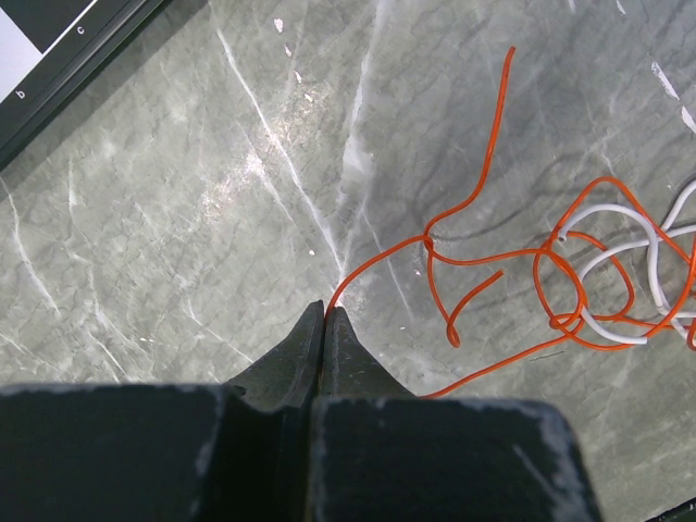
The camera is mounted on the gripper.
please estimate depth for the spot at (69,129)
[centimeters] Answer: 18.5
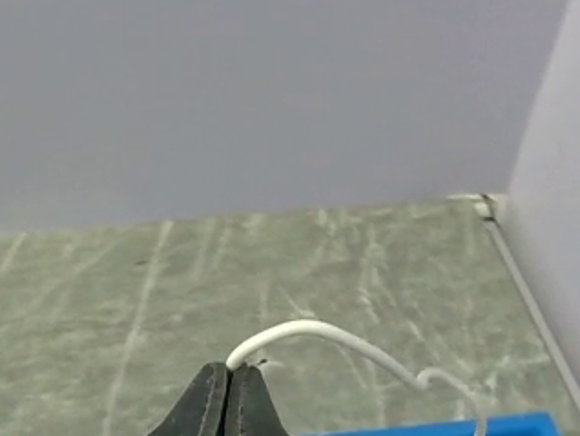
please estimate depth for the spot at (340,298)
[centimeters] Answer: 67.7
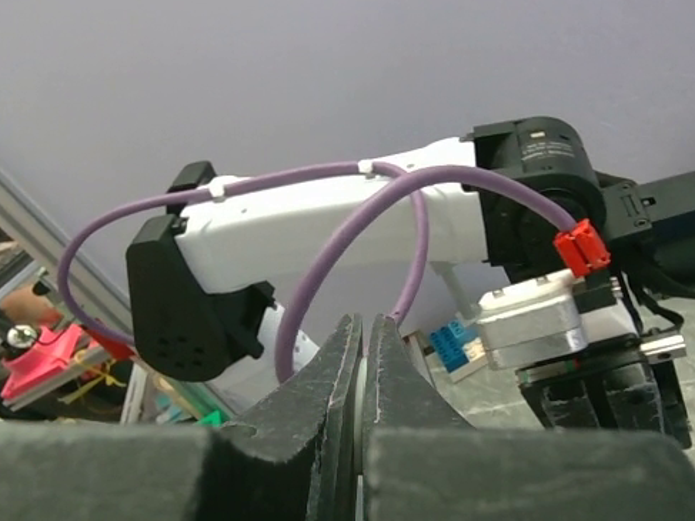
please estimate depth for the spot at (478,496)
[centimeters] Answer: 3.1
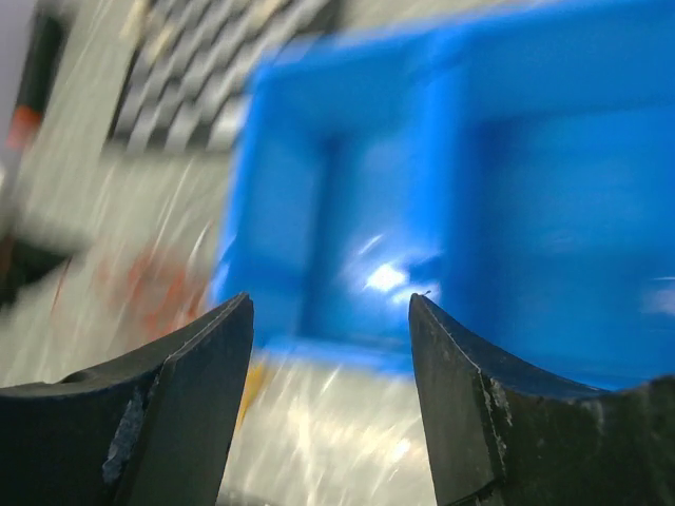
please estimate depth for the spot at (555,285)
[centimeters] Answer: 30.4
